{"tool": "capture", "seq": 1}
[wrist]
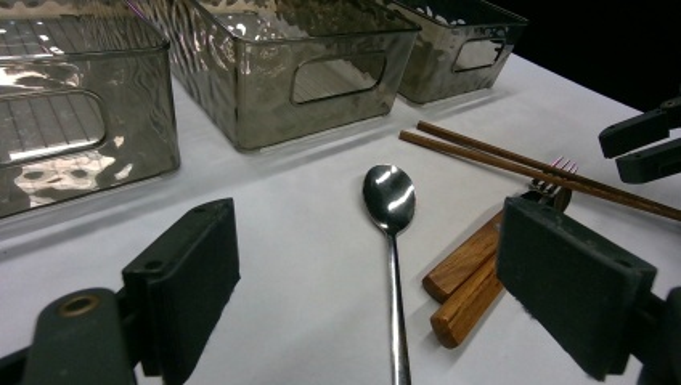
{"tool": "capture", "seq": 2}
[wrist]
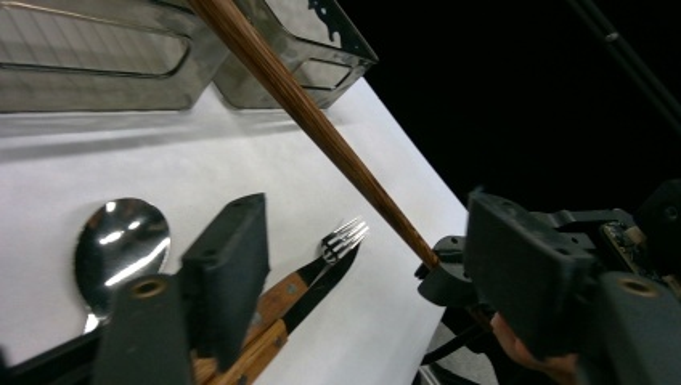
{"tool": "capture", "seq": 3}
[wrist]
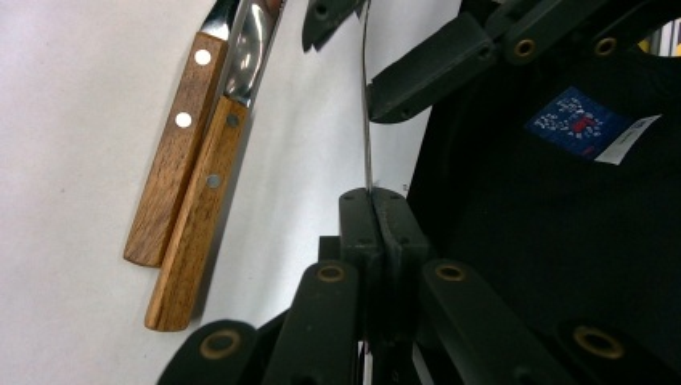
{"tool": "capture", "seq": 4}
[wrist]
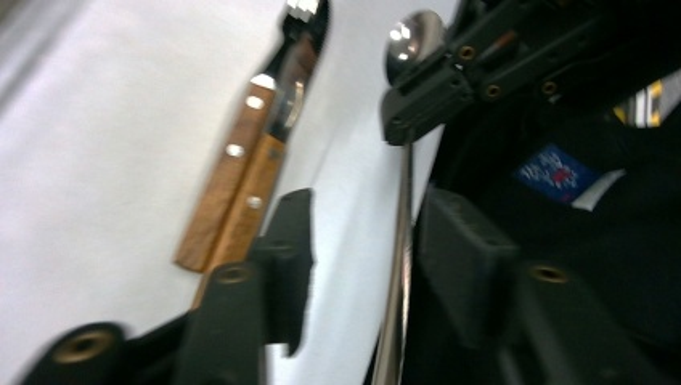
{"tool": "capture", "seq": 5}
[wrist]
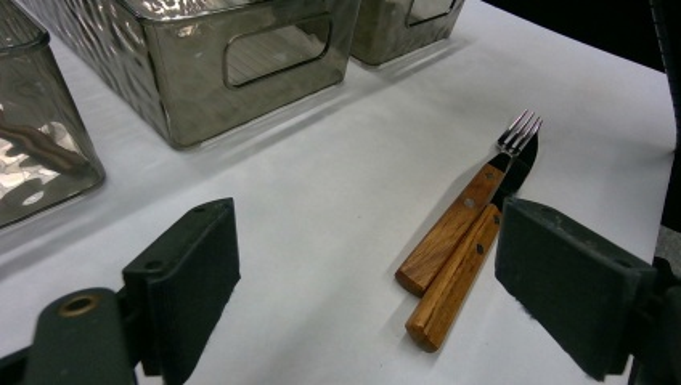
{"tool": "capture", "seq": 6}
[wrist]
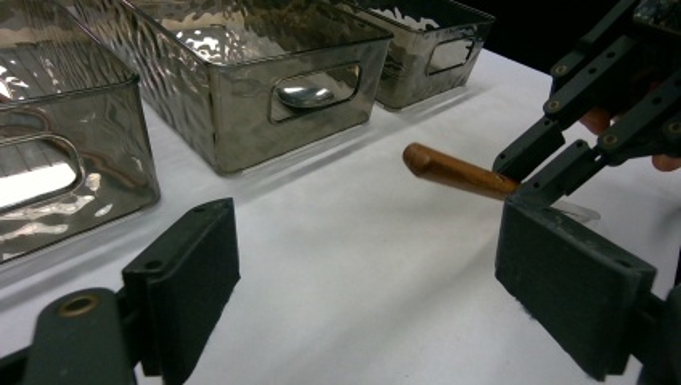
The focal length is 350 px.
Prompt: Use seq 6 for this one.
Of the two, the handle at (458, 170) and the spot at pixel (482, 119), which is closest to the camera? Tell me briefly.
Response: The handle at (458, 170), it seems.

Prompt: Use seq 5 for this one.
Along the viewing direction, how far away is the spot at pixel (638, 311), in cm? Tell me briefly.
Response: Roughly 6cm from the viewpoint.

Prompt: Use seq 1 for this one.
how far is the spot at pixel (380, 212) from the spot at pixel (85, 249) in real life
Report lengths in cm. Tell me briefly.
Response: Looks like 15cm.

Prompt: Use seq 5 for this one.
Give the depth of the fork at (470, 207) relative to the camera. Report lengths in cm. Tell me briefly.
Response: 19cm, roughly.

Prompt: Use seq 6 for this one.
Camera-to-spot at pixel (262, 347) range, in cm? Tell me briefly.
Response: 15cm from the camera.

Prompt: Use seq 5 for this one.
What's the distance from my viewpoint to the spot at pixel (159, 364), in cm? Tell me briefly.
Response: Estimated at 7cm.

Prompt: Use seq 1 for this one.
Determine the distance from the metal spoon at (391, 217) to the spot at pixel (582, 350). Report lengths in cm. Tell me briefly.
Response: Straight line: 14cm.

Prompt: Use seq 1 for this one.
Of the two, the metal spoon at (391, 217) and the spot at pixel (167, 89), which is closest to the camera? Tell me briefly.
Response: Should be the spot at pixel (167, 89).

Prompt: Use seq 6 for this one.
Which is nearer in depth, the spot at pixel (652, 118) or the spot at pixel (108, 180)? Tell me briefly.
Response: The spot at pixel (652, 118) sits closer.

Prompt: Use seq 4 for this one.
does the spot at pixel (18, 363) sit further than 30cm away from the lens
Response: No.

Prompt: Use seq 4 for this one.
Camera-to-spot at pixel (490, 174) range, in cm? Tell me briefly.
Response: About 26cm.

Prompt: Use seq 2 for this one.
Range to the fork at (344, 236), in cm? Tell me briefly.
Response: That's 28cm.

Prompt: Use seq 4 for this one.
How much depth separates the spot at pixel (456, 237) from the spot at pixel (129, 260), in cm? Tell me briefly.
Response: 8cm.

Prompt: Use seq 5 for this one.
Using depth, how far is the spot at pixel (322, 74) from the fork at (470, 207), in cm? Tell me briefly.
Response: Looks like 14cm.

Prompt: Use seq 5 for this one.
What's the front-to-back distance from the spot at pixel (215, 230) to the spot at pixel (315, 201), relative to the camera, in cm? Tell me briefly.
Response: 12cm behind.

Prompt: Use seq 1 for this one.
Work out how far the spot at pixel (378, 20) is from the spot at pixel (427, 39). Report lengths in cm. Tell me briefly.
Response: Close to 5cm.

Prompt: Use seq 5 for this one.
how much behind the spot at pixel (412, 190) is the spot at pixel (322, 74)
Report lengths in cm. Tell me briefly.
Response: That's about 4cm.

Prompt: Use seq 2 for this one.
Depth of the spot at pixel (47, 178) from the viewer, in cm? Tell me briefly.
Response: About 16cm from the camera.

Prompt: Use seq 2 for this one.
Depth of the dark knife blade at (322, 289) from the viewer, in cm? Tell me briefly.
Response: Depth: 23cm.

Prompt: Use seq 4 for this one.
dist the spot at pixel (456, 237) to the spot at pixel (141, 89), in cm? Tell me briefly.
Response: The distance is about 19cm.

